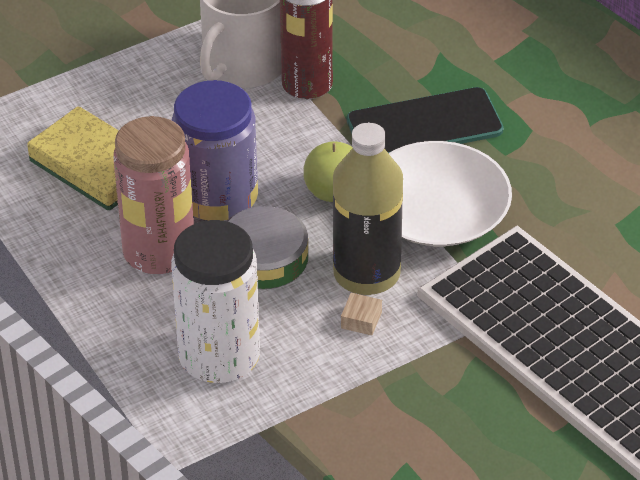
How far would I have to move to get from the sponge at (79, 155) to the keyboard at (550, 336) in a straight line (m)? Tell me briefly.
Roughly 0.51 metres in a straight line.

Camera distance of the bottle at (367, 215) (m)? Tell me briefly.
I'd say 2.06 metres.

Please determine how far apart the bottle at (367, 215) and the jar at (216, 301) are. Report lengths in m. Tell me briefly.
Straight line: 0.18 metres.

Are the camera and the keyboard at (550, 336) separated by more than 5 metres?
no

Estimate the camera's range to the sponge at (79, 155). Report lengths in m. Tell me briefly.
Depth: 2.23 metres.

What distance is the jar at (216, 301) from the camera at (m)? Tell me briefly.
I'd say 1.97 metres.

